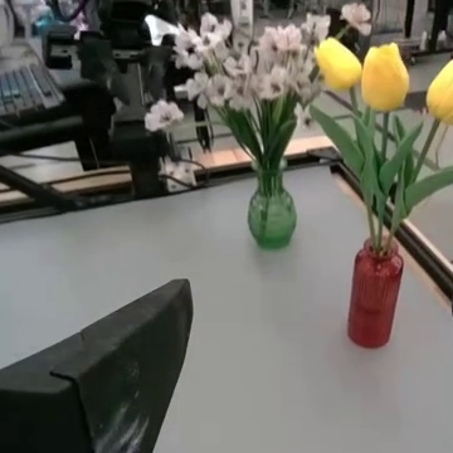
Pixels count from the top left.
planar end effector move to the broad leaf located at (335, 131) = 34 mm to the right and 7 mm up.
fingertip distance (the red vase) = 321 mm.
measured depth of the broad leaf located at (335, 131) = 371 mm.
